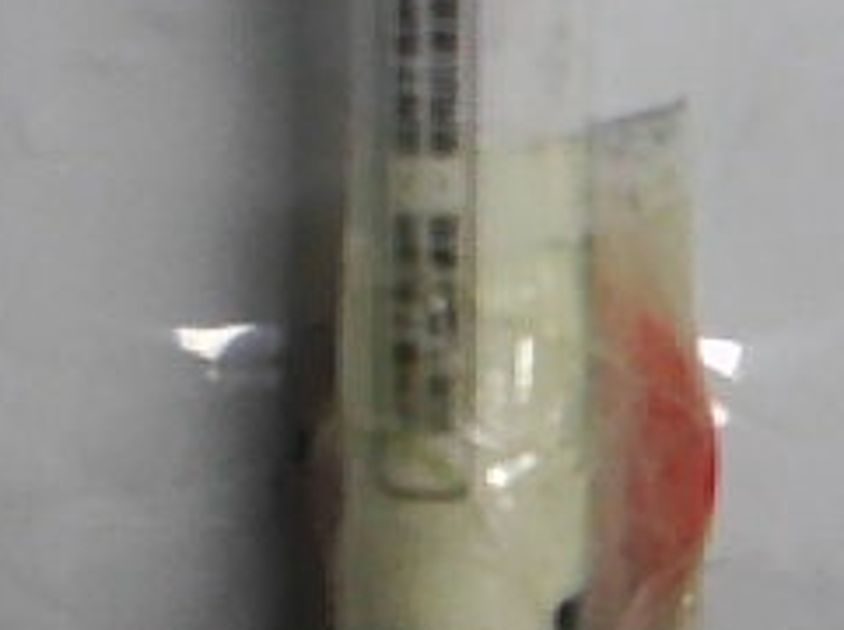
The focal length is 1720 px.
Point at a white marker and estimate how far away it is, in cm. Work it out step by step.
Location: (467, 194)
Endpoints: (340, 399), (585, 404)
Span in the image = sqrt((585 - 340)**2 + (404 - 399)**2) = 245 px
Real span ~ 1.5 cm
Distance from the camera = focal length * real span / span in the image = 1720 * 1.5 / 245 = 10.5 cm
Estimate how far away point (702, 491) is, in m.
0.125
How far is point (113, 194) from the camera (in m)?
0.110
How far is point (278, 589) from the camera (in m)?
0.119
